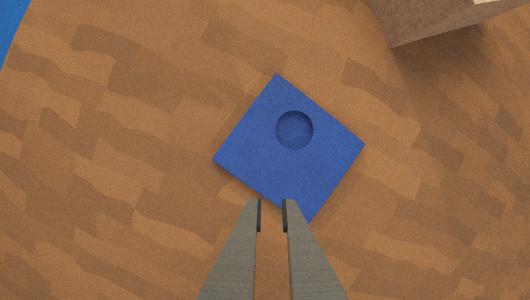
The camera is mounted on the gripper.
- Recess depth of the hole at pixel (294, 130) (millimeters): 8 millimeters
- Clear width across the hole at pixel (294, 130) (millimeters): 27 millimeters
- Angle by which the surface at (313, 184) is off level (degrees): 0 deg
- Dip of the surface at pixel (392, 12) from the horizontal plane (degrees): 90 deg
